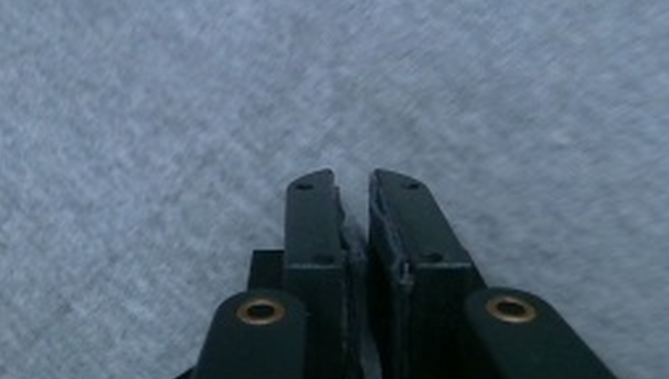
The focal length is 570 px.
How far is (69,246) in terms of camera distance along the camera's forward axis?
13.8 cm

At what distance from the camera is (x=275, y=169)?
0.143 metres

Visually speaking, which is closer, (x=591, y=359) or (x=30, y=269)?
(x=591, y=359)

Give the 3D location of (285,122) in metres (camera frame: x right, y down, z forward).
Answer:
(-0.013, -0.018, 0.150)

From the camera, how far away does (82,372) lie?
124 mm

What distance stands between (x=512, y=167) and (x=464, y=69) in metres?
0.028

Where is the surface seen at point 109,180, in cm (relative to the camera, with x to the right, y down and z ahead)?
(-5.8, -0.2, 14.3)

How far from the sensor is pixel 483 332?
0.065 meters

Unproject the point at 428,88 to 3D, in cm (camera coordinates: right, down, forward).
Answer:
(2.4, -2.6, 15.0)

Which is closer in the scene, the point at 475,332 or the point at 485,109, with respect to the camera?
the point at 475,332

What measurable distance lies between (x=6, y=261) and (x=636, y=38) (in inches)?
6.58

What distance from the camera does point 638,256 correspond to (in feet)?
0.447

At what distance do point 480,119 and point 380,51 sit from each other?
1.26 inches

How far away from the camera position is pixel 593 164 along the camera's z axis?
141 mm

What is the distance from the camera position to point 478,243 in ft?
0.460

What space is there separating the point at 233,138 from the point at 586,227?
3.52 inches

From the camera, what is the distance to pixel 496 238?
0.141 m

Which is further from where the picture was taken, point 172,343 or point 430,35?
point 430,35

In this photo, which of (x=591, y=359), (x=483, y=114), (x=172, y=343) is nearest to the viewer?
(x=591, y=359)

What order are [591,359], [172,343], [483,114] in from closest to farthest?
[591,359] < [172,343] < [483,114]

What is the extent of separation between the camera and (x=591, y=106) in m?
0.145

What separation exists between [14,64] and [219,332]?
126 millimetres

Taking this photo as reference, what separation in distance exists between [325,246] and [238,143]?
7.4 cm
